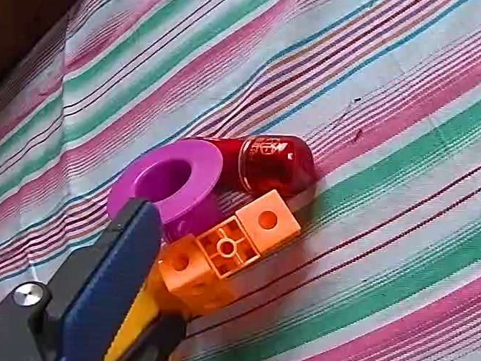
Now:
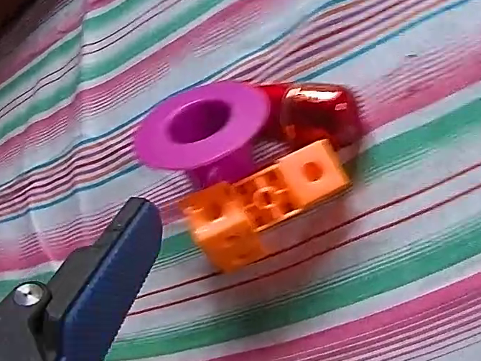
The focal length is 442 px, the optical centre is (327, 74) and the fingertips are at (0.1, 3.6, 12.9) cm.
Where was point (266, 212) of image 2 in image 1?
[229, 260]
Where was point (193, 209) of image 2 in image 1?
[164, 262]
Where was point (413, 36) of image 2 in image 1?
[359, 80]
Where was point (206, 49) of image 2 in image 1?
[174, 105]
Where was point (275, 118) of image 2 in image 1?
[232, 172]
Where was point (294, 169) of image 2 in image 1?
[251, 218]
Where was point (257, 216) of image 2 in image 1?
[221, 264]
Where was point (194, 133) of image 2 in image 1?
[162, 191]
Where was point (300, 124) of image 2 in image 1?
[255, 176]
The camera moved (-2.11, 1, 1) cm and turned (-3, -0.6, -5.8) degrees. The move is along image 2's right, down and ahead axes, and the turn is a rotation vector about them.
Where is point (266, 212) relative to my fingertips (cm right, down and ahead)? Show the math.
In image 1: (229, 260)
Lens distortion: too large to triangulate
Depth ≈ 15.2 cm
Right of the camera ≈ -2.2 cm
Down from the camera ≈ 4.9 cm
From the fingertips = (right, down, depth) - fingertips = (-2.2, 4.9, 15.2) - (0.1, 3.6, 12.9) = (-2.3, 1.3, 2.3) cm
Between the fingers? no
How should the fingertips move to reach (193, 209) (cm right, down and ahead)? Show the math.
In image 1: (164, 262)
Lens distortion: too large to triangulate
Depth ≈ 15.1 cm
Right of the camera ≈ -4.9 cm
Down from the camera ≈ 4.9 cm
From the fingertips = (right, down, depth) - fingertips = (-4.9, 4.9, 15.1) - (0.1, 3.6, 12.9) = (-5.0, 1.3, 2.2) cm
Between the fingers? no
